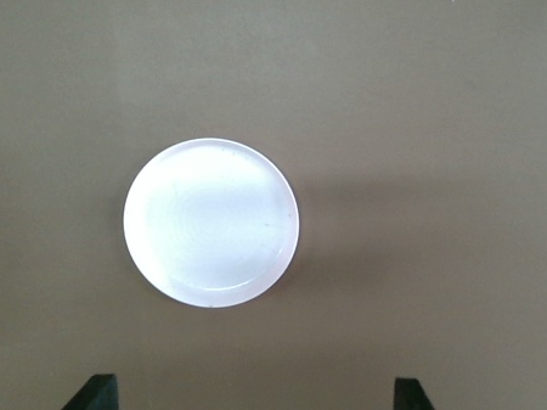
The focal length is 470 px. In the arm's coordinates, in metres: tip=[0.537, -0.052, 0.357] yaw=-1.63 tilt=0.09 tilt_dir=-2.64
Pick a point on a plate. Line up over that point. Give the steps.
Plate: pixel (210, 212)
Where the gripper would land: (261, 209)
Error right in the image ≈ -0.055 m
Error up in the image ≈ -0.002 m
Image right, in the arm's axes = (cos(yaw), sin(yaw)) = (cos(-1.63), sin(-1.63)) = (-0.059, -0.998)
Image up, in the arm's axes = (-sin(yaw), cos(yaw)) = (0.998, -0.059)
Move = error right × image right + error up × image up = -0.055 × (-0.059, -0.998) + (-0.002) × (0.998, -0.059) = (0.001, 0.055) m
Target = tip + move = (0.537, -0.052) + (0.001, 0.055) = (0.538, 0.003) m
Length of the move = √(0.001² + 0.055²) = 0.055 m
Lined up to begin with (within 0.02 m)? 0.055 ≥ 0.02, so no
